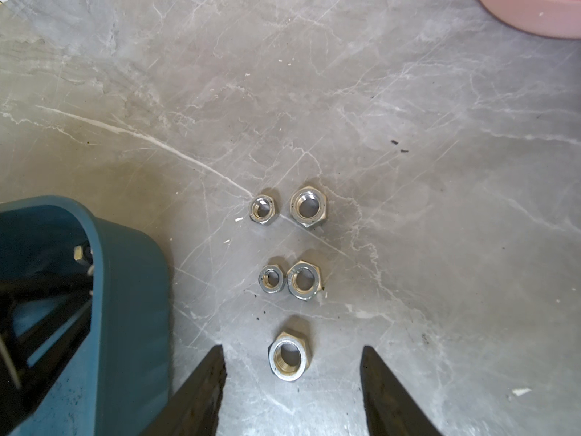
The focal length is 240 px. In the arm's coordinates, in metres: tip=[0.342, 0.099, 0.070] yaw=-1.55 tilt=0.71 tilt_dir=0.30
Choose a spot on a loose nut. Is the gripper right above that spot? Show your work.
Loose nut: at (289, 358)
Where the gripper would land: (313, 326)
Offset right in the image ≈ -0.014 m
Offset up in the image ≈ -0.018 m
Image right, in the arm's axes = (cos(yaw), sin(yaw)) = (cos(-1.55), sin(-1.55)) = (0.021, -1.000)
Image up, in the arm's axes = (-sin(yaw), cos(yaw)) = (1.000, 0.021)
Move = offset right · image right + offset up · image up = -0.014 · (0.021, -1.000) + (-0.018) · (1.000, 0.021) = (-0.018, 0.014) m
New position = tip + move = (0.342, 0.099) + (-0.018, 0.014) = (0.324, 0.113) m
Length of the move = √((-0.018)² + 0.014²) = 0.023 m
Lined up (within 0.02 m)? 0.023 ≥ 0.02, so no
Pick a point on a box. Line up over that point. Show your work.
Box: at (128, 282)
Where the gripper would land: (313, 326)
Offset right in the image ≈ -0.097 m
Offset up in the image ≈ 0.025 m
Image right, in the arm's axes = (cos(yaw), sin(yaw)) = (cos(-1.55), sin(-1.55)) = (0.021, -1.000)
Image up, in the arm's axes = (-sin(yaw), cos(yaw)) = (1.000, 0.021)
Move = offset right · image right + offset up · image up = -0.097 · (0.021, -1.000) + 0.025 · (1.000, 0.021) = (0.023, 0.098) m
New position = tip + move = (0.342, 0.099) + (0.023, 0.098) = (0.365, 0.197) m
Length of the move = √(0.023² + 0.098²) = 0.101 m
Lined up to begin with (within 0.02 m)? 0.101 ≥ 0.02, so no
